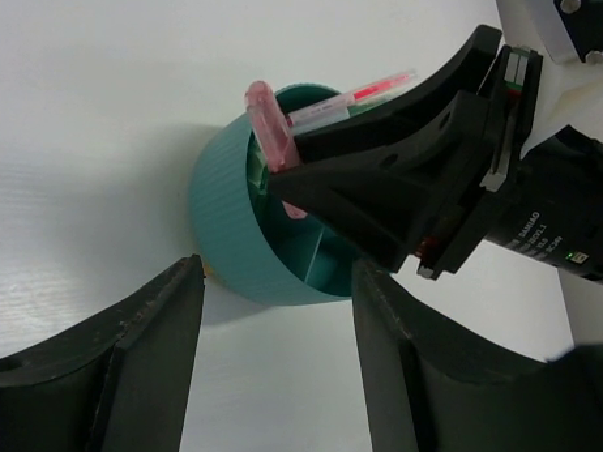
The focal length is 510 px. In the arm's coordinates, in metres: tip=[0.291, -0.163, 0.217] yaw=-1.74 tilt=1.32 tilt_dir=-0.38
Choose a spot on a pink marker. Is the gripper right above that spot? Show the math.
Pink marker: pixel (272, 132)
Where the gripper would land: (61, 339)
Gap right in the picture: about 0.046 m
Gap up in the picture: about 0.090 m
Picture right, in the arm's axes = (cos(yaw), sin(yaw)) = (cos(-1.74), sin(-1.74)) = (-0.168, -0.986)
Picture up, in the arm's axes = (-sin(yaw), cos(yaw)) = (0.986, -0.168)
Move = gap right * picture right + gap up * picture up = 0.046 * (-0.168, -0.986) + 0.090 * (0.986, -0.168) = (0.081, -0.060) m
Goal = tip + move = (0.291, -0.163) + (0.081, -0.060) = (0.372, -0.223) m
Distance to move = sqrt(0.081^2 + (-0.060)^2) = 0.101 m
Lined up (within 0.02 m)? 0.101 >= 0.02, so no
